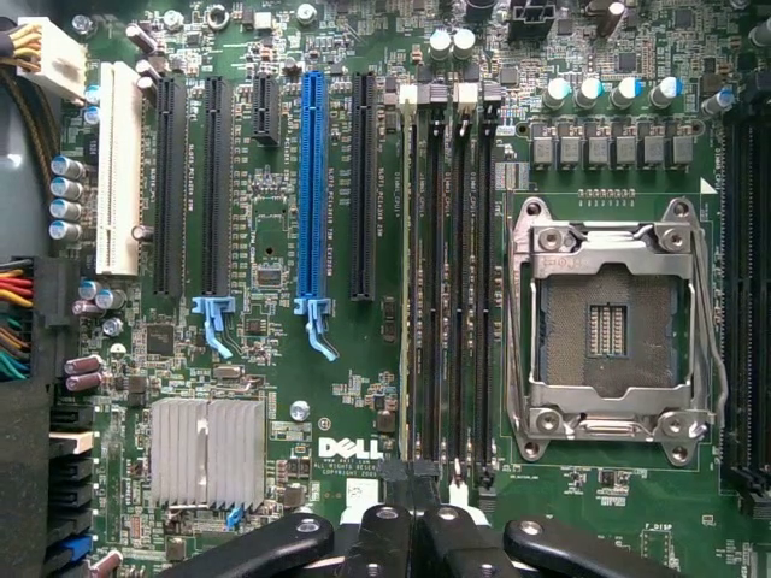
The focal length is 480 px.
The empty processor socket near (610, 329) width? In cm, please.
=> 4.9 cm.
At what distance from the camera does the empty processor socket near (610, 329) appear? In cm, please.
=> 18.6 cm.
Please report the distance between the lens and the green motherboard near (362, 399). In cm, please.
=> 19.5 cm.
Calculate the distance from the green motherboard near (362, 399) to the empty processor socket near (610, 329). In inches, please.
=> 4.1 in.
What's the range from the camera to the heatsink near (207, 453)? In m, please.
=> 0.192 m.
